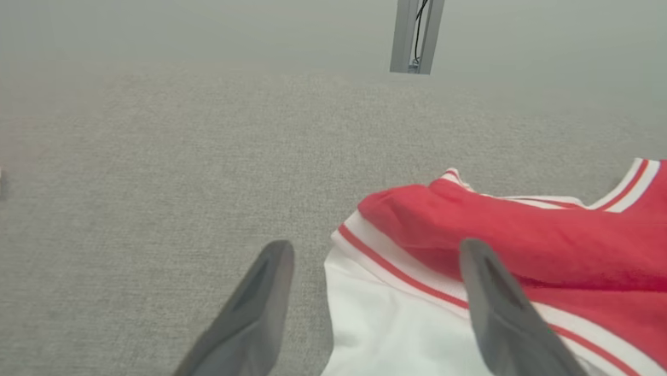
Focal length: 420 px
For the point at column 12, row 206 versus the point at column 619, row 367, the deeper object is the point at column 12, row 206.
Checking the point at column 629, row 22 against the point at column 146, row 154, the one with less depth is the point at column 146, row 154.
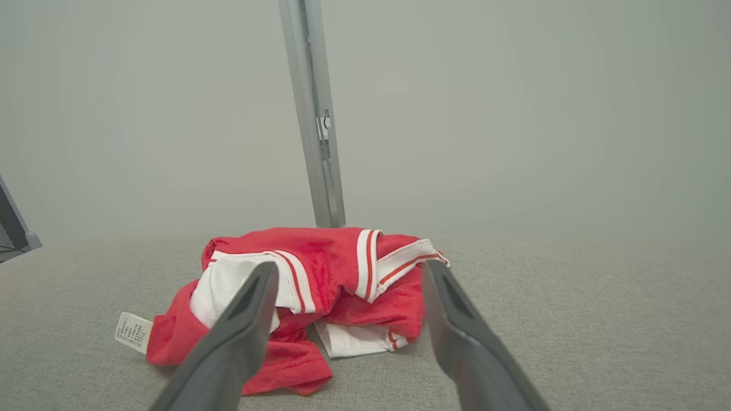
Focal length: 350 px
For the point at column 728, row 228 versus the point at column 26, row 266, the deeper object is the point at column 728, row 228.
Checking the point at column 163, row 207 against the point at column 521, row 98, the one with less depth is the point at column 521, row 98.
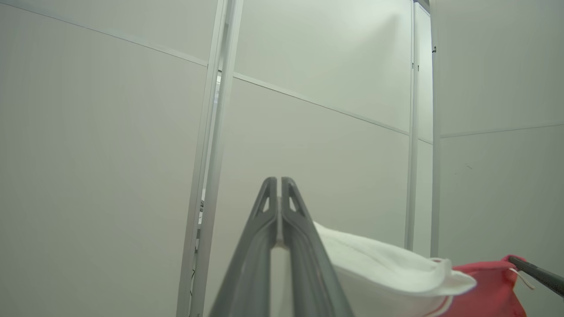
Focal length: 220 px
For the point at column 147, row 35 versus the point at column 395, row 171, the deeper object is the point at column 395, row 171.
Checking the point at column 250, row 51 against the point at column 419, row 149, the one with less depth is the point at column 250, row 51.
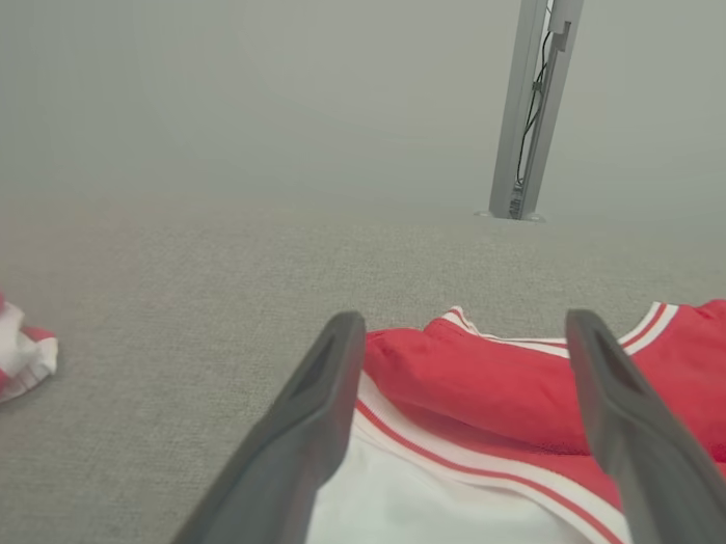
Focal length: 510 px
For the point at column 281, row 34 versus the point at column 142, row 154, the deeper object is the point at column 142, row 154.
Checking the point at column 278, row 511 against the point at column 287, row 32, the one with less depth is the point at column 278, row 511.
